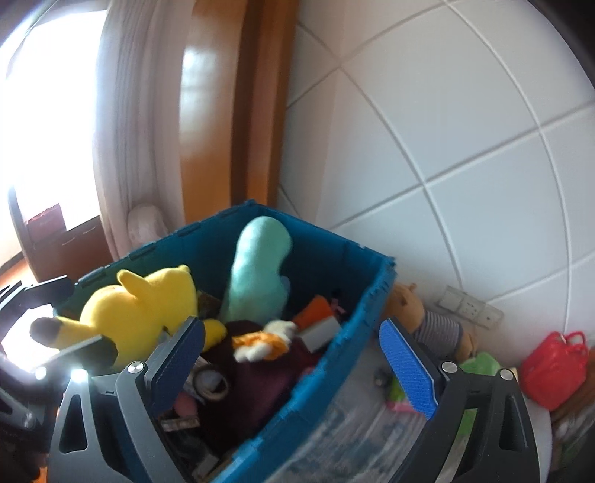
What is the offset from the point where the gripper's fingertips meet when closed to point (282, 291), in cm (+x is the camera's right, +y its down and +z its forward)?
(-1.9, 2.9, 26.4)

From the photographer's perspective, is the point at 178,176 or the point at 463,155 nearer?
the point at 463,155

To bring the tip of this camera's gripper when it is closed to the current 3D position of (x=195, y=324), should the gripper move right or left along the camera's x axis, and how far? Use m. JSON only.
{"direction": "left", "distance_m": 0.049}

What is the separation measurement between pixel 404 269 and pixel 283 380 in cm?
55.0

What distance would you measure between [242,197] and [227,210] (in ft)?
0.727

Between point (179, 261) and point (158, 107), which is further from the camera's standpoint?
point (158, 107)

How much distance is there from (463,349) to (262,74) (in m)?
0.959

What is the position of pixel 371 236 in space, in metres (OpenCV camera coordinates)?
(0.238, -0.053, 0.665)

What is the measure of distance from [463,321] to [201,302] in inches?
31.00

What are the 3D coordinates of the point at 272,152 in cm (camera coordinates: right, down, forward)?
(-5.9, -29.3, 61.5)

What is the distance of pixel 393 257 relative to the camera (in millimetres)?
434

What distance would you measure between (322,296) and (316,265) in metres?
0.084

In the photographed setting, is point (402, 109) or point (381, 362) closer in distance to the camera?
point (402, 109)

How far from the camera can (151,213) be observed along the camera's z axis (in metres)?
1.108

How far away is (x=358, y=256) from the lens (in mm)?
488

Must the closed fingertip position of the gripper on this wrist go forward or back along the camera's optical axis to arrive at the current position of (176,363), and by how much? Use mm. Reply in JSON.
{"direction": "back", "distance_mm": 49}

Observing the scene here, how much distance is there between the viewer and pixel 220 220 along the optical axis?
1.684ft

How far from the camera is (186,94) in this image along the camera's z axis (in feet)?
1.973

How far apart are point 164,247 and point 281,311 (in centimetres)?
26.2

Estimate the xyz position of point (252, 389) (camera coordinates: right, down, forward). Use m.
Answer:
(-0.049, 0.162, 0.237)

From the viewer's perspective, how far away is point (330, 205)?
695 mm

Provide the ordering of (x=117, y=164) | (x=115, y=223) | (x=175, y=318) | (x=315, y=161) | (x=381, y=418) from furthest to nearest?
(x=115, y=223) → (x=117, y=164) → (x=315, y=161) → (x=381, y=418) → (x=175, y=318)

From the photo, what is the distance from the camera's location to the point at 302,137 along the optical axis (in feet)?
2.097

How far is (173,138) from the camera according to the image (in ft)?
3.197

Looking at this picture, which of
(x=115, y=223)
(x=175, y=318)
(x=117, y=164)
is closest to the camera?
(x=175, y=318)

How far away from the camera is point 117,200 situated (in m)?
0.936

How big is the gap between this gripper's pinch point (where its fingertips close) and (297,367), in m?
0.171
